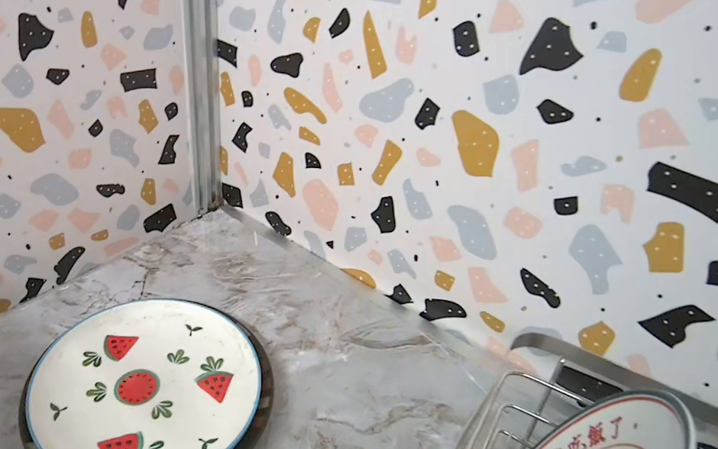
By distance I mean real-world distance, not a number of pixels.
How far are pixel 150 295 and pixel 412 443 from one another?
1.037ft

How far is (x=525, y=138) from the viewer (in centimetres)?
50.4

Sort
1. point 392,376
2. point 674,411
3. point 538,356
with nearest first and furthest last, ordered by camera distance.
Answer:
point 674,411 → point 392,376 → point 538,356

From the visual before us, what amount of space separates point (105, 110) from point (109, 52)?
0.209 ft

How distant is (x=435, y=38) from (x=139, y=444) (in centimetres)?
42.6

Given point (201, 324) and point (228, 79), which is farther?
point (228, 79)

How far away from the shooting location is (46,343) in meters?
0.466

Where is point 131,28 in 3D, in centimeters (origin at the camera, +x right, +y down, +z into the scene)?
(-27.5, -22.2, 59.4)

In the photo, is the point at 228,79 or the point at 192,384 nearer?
the point at 192,384

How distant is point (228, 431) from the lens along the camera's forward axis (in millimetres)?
398

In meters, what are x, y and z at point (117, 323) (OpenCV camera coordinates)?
(-0.243, 0.093, 0.472)

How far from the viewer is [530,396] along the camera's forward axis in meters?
0.531

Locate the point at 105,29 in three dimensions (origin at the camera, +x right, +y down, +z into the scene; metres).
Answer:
(-0.295, -0.213, 0.565)

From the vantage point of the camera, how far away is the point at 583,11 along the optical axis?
45.2 cm

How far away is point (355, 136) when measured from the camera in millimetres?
601

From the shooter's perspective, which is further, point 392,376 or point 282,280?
point 282,280

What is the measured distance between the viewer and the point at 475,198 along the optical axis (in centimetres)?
54.8

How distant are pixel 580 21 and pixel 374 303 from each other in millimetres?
308

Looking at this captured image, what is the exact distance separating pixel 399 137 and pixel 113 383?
369mm

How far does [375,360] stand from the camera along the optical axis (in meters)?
0.528

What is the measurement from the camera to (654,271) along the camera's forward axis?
1.582 feet

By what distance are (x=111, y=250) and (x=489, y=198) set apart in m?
0.486

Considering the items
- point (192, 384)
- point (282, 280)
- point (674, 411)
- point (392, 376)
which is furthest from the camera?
point (282, 280)
